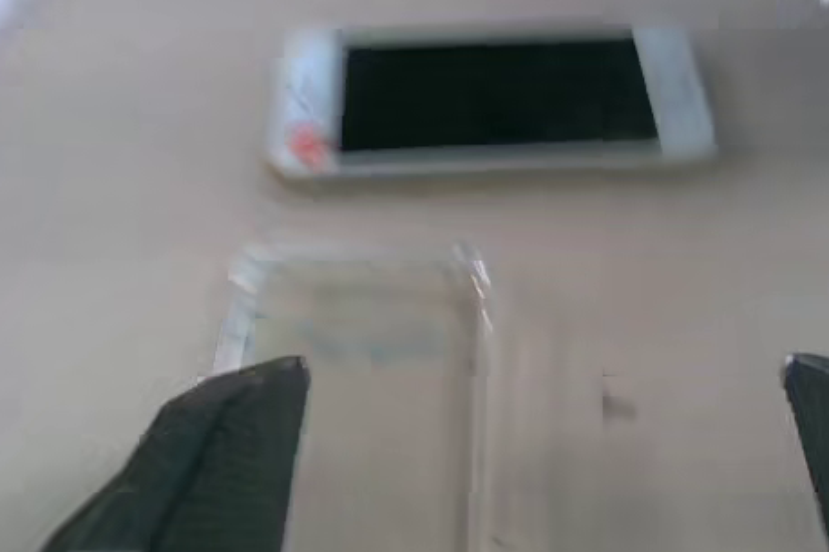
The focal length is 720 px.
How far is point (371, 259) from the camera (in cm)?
17.8
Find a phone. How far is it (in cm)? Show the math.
Location: (491, 100)
Endpoints: (272, 107), (705, 93)
Size in the image = √((705 − 272)² + (107 − 93)²) = 433 px
Physical size ≈ 12.1 cm
Distance = focal length × physical size ÷ size in the image = 720 × 12.1 ÷ 433 = 20.1 cm
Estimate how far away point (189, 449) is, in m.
0.069
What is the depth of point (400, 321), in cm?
16.9
